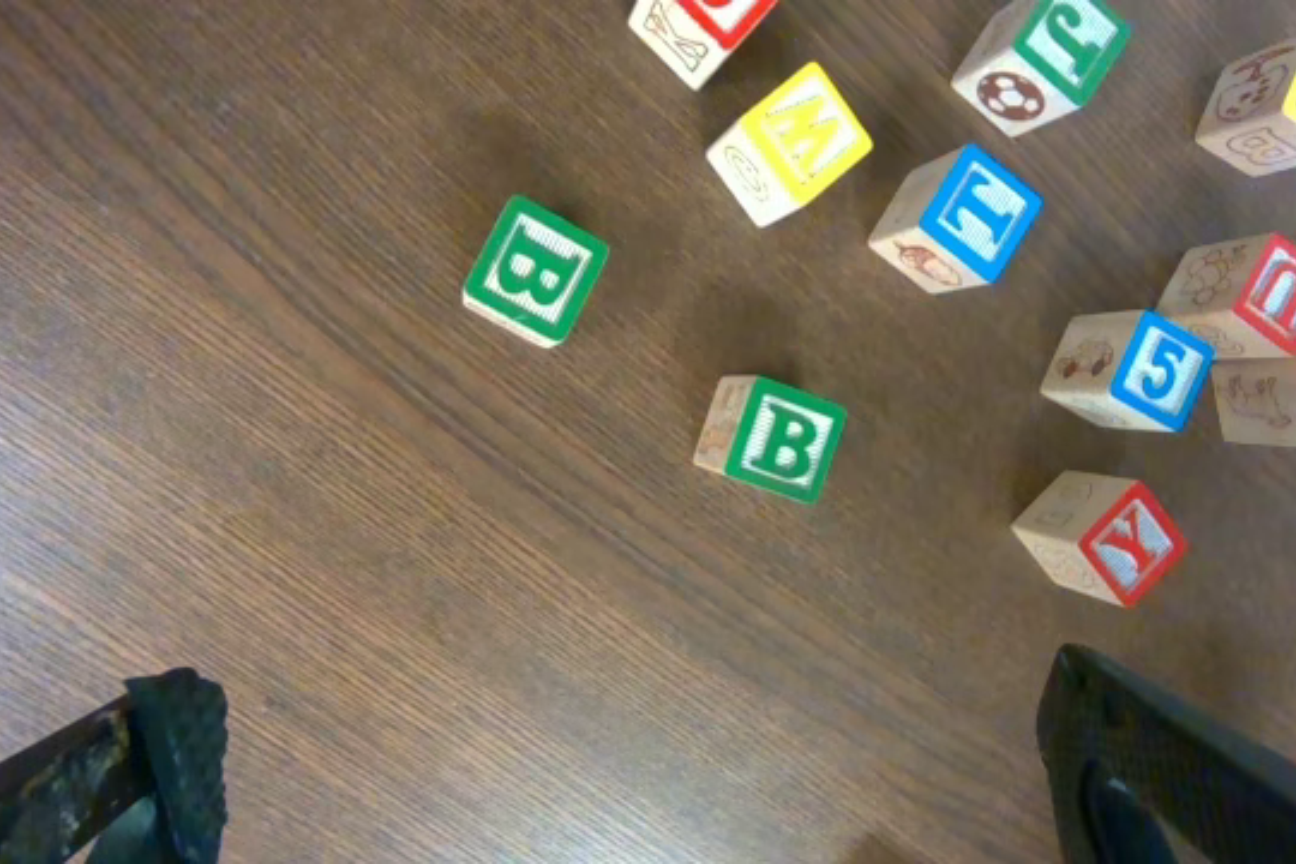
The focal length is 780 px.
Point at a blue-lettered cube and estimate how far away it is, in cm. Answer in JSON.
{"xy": [961, 214], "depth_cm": 22.5}
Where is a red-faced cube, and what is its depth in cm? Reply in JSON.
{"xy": [1095, 529], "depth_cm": 24.1}
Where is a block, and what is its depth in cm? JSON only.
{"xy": [795, 142], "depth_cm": 21.6}
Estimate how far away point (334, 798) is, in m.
0.234
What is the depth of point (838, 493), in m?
0.257
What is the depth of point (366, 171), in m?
0.225
